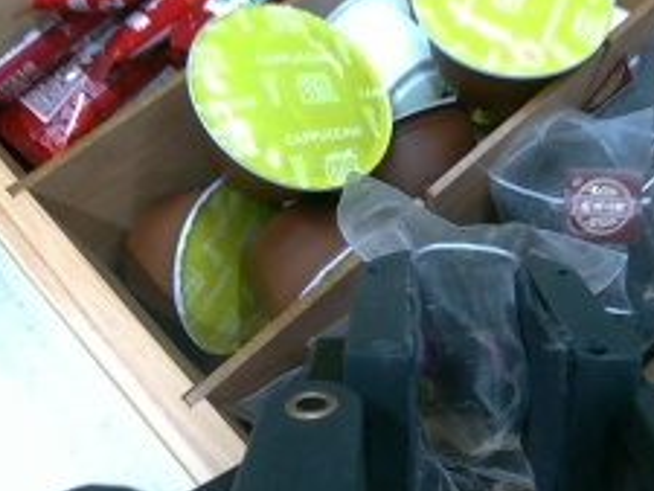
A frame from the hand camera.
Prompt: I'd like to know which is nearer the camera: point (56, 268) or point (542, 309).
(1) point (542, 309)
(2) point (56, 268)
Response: 1

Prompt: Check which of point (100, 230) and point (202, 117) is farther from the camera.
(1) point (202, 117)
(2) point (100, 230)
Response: 2

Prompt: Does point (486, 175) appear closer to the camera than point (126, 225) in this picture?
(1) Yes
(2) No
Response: 1

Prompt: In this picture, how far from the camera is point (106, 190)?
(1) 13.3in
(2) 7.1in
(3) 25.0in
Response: 2

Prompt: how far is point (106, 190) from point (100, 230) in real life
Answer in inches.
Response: 0.6in.

